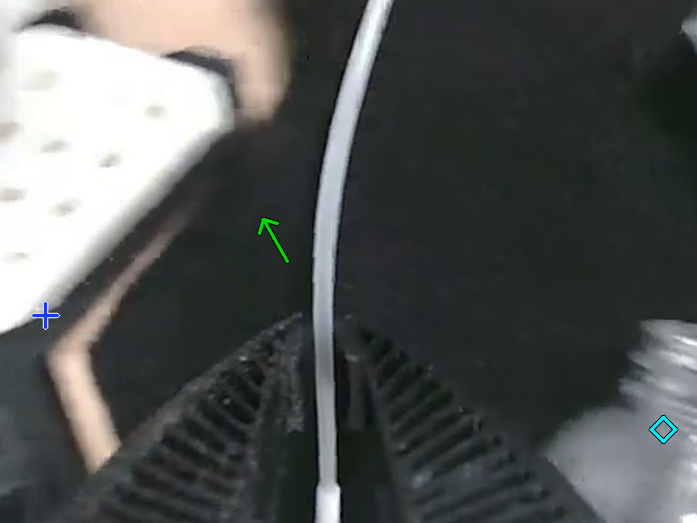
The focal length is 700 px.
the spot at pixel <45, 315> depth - 13.5 cm
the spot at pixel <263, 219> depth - 13.2 cm
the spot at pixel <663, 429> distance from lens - 11.3 cm
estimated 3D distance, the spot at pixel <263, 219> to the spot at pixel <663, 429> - 7.8 cm
